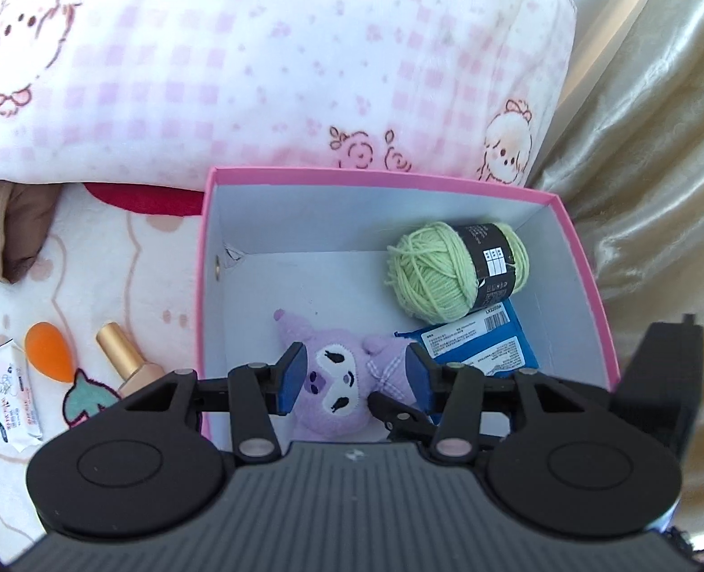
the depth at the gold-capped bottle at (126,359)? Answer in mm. From the lens, the gold-capped bottle at (126,359) is about 199 mm away.
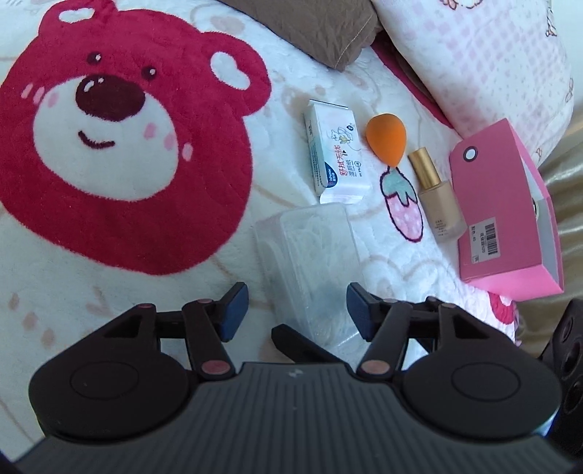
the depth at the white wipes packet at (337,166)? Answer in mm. From the lens, the white wipes packet at (337,166) is about 199 mm away.
